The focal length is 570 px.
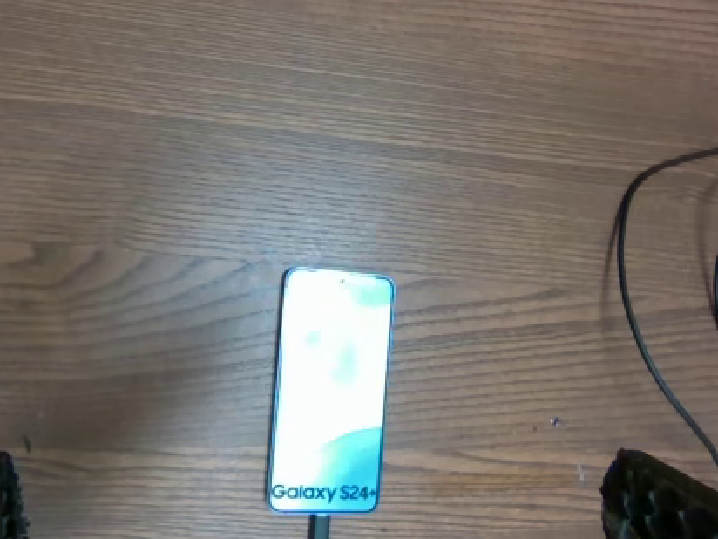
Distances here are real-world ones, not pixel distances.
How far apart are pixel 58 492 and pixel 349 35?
0.355 metres

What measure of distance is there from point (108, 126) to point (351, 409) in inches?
9.43

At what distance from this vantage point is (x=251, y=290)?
0.366m

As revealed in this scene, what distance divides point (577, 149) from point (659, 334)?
158 millimetres

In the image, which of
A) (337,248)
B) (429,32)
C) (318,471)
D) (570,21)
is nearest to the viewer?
(318,471)

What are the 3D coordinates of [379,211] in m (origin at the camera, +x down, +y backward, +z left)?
(-0.040, -0.399, -0.012)

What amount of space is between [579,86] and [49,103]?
0.384m

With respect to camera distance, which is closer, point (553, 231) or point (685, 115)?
point (553, 231)

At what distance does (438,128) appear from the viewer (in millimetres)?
418

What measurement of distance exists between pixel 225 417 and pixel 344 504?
0.096 meters

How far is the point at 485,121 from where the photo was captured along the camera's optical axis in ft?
1.414

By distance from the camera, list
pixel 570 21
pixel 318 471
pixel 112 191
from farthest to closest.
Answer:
pixel 570 21 → pixel 318 471 → pixel 112 191

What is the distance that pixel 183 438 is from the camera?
0.346 metres

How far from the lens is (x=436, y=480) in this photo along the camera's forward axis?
0.400 m

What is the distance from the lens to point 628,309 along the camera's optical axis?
0.454 metres

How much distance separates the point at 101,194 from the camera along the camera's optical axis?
1.114ft

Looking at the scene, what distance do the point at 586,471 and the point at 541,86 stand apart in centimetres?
29.2

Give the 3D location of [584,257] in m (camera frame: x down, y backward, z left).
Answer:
(-0.009, -0.451, -0.169)

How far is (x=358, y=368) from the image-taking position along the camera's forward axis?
37.7 centimetres

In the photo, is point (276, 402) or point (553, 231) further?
point (553, 231)

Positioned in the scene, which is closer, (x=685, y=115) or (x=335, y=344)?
(x=335, y=344)

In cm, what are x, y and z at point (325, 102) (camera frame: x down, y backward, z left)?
(-11.5, -39.2, 2.5)

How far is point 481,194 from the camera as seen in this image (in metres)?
0.426
